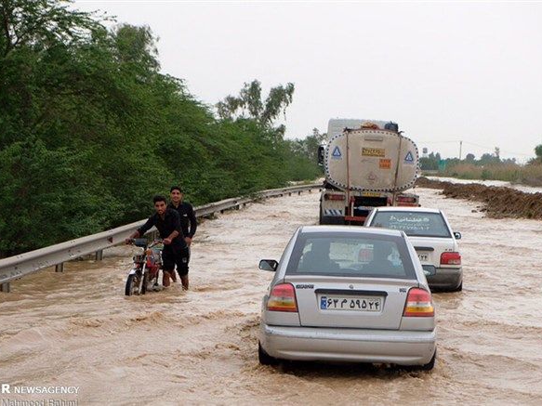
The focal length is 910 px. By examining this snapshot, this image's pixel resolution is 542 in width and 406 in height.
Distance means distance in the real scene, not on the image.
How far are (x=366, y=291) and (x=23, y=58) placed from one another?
1332cm

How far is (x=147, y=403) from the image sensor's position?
23.8ft

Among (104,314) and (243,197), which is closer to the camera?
(104,314)

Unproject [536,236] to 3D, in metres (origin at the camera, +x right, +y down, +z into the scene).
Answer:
(8.23, 1.04, 27.99)

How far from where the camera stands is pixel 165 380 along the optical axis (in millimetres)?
8044

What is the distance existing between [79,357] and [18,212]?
29.3 ft

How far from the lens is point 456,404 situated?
7.46 m

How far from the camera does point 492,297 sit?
14.4 m

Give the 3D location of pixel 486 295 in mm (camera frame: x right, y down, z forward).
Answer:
(3474, 1498, 14574)

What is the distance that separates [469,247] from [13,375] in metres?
17.4

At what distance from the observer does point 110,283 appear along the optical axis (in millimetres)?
14879

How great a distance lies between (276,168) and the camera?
63.3m

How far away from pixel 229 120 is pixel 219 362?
49351mm

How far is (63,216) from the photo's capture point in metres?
18.2

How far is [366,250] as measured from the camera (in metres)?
8.77

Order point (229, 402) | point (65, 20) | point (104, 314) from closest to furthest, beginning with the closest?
point (229, 402) → point (104, 314) → point (65, 20)

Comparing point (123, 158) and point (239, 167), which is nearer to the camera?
point (123, 158)

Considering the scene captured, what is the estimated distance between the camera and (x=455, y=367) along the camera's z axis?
9.01m

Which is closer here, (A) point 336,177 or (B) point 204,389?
(B) point 204,389

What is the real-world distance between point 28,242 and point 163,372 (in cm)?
968

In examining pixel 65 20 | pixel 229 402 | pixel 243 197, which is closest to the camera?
pixel 229 402

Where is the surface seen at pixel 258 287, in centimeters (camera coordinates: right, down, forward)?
(-20, 139, 1489)

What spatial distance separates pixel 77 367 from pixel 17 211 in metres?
9.42
